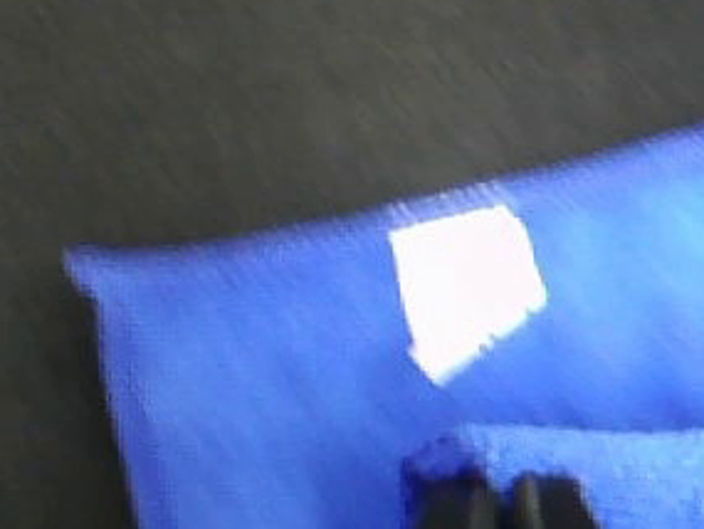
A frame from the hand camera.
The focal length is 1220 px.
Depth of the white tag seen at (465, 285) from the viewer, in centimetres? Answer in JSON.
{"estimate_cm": 23.7}
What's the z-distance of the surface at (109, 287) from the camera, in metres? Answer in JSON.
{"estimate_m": 0.230}
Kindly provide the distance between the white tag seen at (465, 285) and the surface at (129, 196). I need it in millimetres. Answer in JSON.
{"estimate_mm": 67}
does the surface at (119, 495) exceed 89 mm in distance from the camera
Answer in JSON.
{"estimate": true}
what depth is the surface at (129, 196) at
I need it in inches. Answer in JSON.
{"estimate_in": 9.5}
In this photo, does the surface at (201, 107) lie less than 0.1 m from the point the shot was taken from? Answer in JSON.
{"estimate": false}
